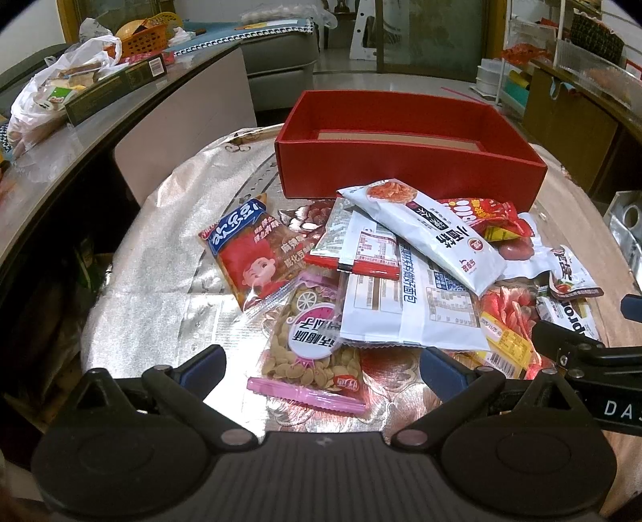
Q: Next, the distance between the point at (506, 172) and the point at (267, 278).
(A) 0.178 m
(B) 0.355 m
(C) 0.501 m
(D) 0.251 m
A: D
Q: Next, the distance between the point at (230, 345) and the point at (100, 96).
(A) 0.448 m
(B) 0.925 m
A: A
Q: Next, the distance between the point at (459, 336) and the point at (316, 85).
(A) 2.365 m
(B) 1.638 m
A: B
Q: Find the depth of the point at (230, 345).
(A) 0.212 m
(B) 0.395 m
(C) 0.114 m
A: A
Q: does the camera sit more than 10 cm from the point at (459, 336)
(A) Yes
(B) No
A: A
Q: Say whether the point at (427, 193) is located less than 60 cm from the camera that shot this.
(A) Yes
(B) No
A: A
